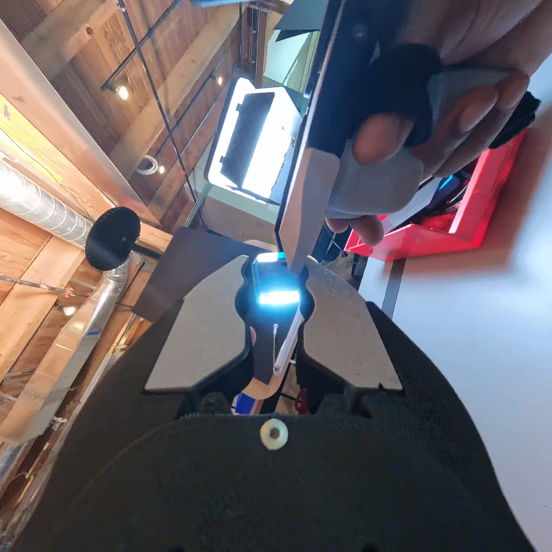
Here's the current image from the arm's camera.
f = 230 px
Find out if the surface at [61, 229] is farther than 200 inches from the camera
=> No.
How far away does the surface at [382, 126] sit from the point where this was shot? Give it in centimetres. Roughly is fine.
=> 8
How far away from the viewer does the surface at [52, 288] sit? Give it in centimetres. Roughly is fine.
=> 233
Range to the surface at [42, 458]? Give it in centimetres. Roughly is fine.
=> 303
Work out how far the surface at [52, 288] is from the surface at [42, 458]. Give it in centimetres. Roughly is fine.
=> 250
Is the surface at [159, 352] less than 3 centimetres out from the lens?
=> No.
